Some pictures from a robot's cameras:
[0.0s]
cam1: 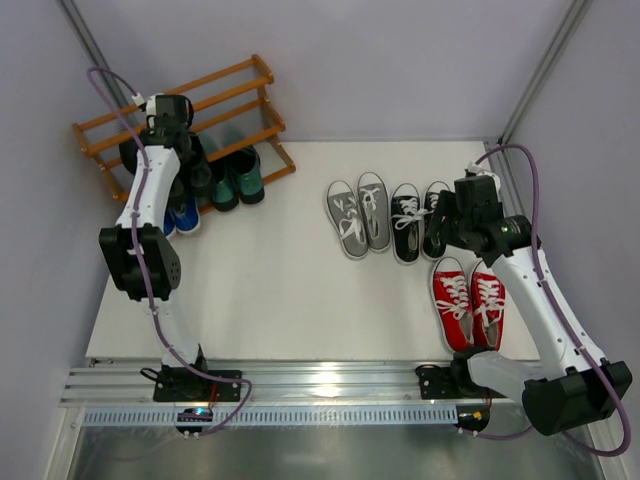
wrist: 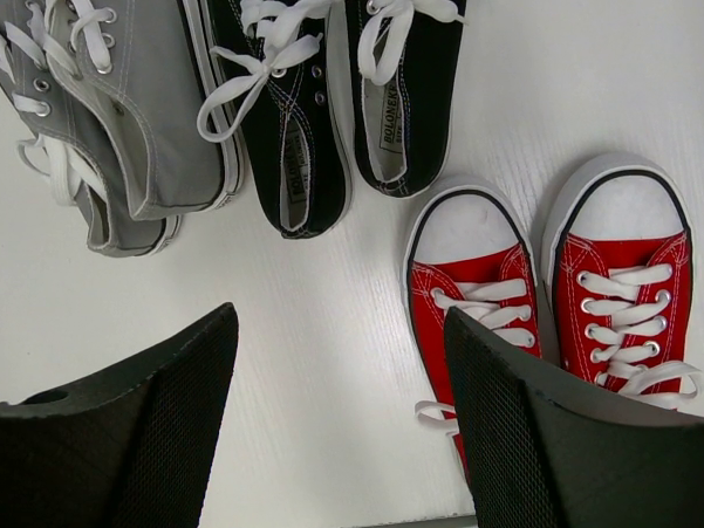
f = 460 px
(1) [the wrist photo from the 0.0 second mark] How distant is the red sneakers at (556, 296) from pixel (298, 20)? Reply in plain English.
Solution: The estimated distance from the red sneakers at (556, 296) to pixel (298, 20) is 223 mm.
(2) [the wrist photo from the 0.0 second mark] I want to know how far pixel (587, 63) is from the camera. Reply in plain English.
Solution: The camera sees pixel (587, 63) at a depth of 298 mm.
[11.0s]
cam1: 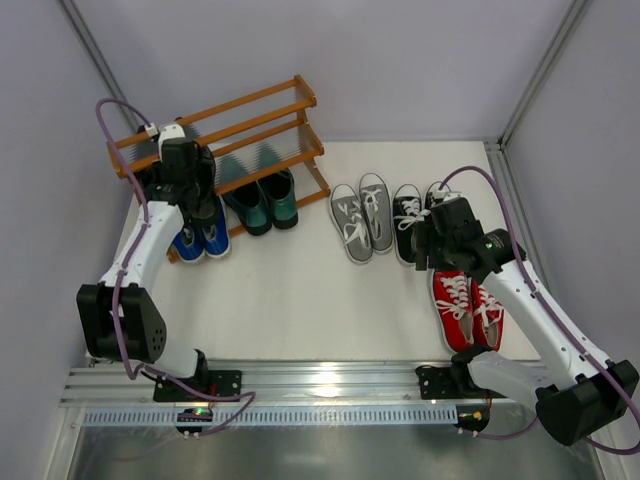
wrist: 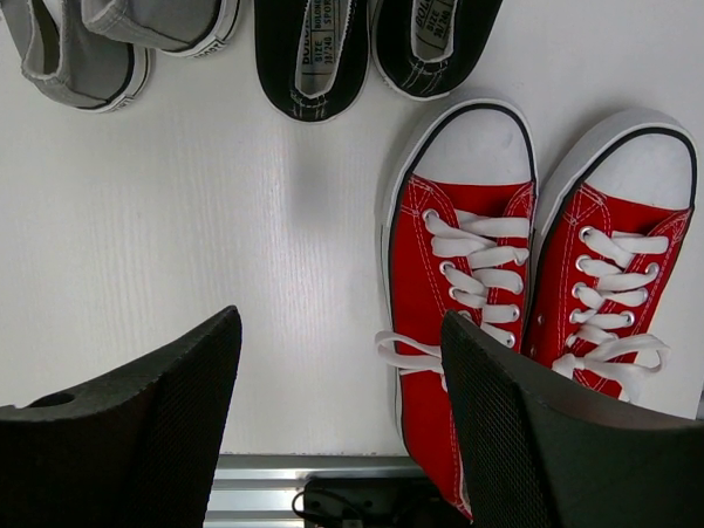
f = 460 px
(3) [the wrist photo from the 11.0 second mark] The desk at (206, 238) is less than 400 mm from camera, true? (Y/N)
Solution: Y
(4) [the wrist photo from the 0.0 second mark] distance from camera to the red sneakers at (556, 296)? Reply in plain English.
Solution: The red sneakers at (556, 296) appears at a camera distance of 294 mm.
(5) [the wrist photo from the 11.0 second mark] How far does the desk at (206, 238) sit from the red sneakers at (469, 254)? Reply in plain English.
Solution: From the red sneakers at (469, 254) to the desk at (206, 238) it is 169 mm.
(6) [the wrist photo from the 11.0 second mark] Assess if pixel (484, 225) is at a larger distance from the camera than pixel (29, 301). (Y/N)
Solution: N
